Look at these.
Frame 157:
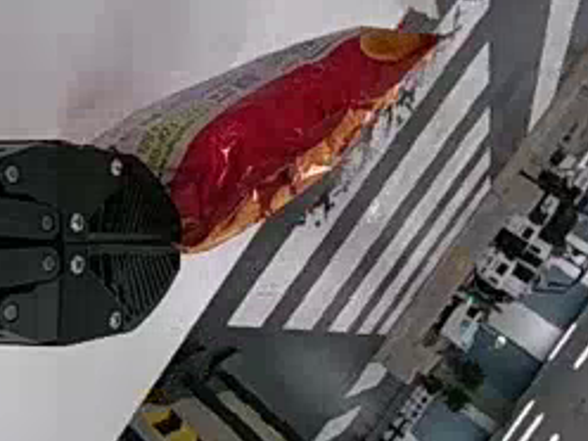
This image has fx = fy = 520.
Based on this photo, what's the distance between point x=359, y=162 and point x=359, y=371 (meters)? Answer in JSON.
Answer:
{"result_m": 4.21}
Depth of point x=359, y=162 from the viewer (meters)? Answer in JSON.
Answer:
{"result_m": 2.73}
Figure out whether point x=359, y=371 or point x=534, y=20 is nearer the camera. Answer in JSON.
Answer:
{"result": "point x=534, y=20"}
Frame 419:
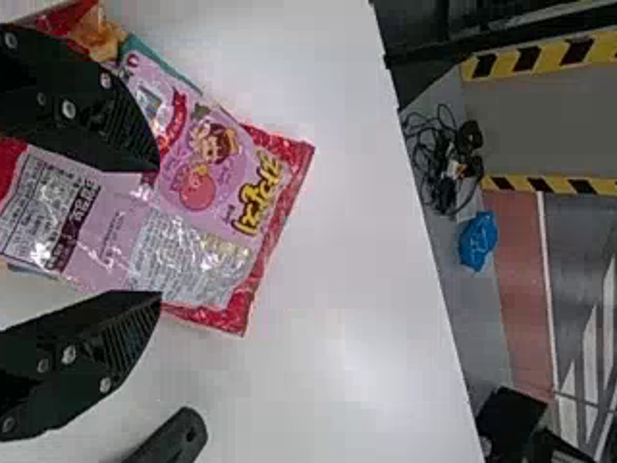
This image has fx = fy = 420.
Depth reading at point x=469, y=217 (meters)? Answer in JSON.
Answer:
{"result_m": 2.25}
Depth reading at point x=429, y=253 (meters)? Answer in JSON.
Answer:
{"result_m": 0.59}
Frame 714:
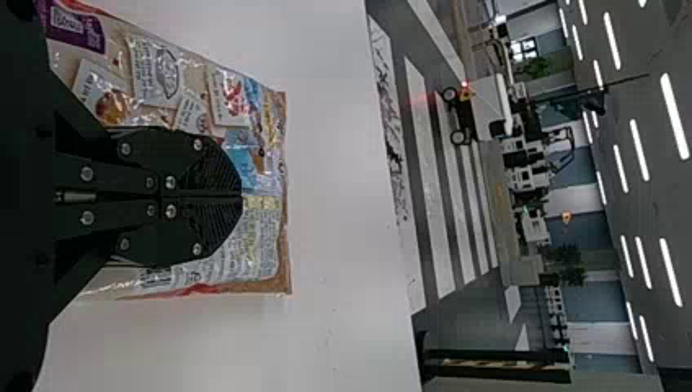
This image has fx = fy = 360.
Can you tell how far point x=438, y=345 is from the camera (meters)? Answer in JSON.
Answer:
{"result_m": 2.78}
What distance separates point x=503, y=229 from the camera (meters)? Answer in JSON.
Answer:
{"result_m": 6.50}
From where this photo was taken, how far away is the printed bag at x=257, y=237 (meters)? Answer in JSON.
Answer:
{"result_m": 0.25}
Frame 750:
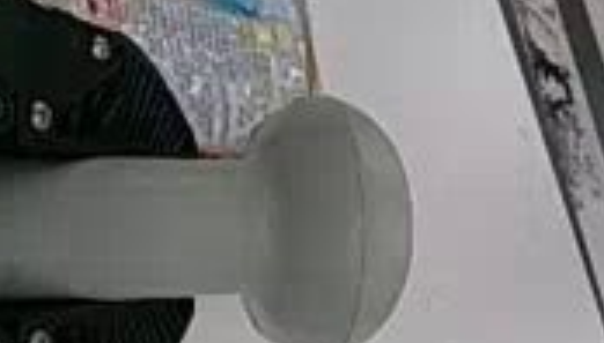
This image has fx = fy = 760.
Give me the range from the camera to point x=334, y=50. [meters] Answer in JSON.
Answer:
{"result_m": 0.45}
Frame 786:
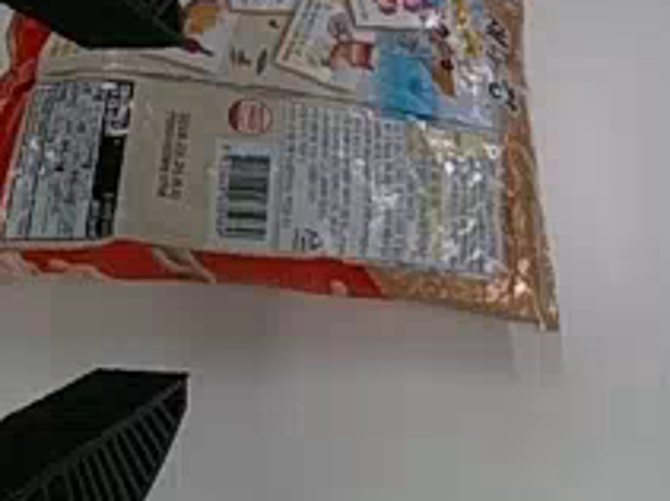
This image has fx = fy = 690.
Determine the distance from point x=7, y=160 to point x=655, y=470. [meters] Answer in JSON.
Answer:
{"result_m": 0.27}
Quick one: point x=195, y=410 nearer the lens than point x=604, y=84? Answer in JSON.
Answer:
{"result": true}
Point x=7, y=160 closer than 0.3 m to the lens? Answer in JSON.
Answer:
{"result": true}
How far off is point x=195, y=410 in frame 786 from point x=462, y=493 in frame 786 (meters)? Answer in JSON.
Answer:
{"result_m": 0.10}
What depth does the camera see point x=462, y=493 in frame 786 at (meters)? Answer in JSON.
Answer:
{"result_m": 0.26}
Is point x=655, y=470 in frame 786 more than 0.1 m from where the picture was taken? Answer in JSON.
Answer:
{"result": true}
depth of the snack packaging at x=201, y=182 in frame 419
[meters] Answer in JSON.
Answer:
{"result_m": 0.30}
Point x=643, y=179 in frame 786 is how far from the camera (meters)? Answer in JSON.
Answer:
{"result_m": 0.35}
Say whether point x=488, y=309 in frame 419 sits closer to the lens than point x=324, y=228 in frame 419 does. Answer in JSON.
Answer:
{"result": false}
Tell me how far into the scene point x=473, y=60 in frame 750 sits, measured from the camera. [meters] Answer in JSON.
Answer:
{"result_m": 0.57}
